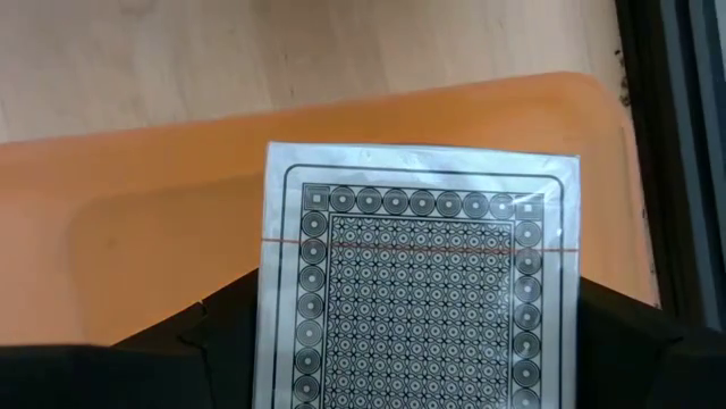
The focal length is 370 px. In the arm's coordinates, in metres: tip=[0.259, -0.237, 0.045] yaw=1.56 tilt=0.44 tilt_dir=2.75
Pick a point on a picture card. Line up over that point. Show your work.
Picture card: at (420, 261)
Going straight down, the gripper lands at: (400, 269)
Error right in the image ≈ -0.005 m (as if seen from straight overhead; perspective puts the point's pixel right of the landing spot)
Error up in the image ≈ 0.006 m
Image right, in the arm's axes = (cos(yaw), sin(yaw)) = (cos(1.56), sin(1.56)) = (0.011, 1.000)
Image up, in the arm's axes = (-sin(yaw), cos(yaw)) = (-1.000, 0.011)
Move = error right × image right + error up × image up = -0.005 × (0.011, 1.000) + 0.006 × (-1.000, 0.011) = (-0.006, -0.005) m
Goal = tip + move = (0.259, -0.237) + (-0.006, -0.005) = (0.253, -0.242) m
Distance to move = √((-0.006)² + (-0.005)²) = 0.008 m
Already lined up (within 0.02 m)? 0.008 < 0.02, so yes
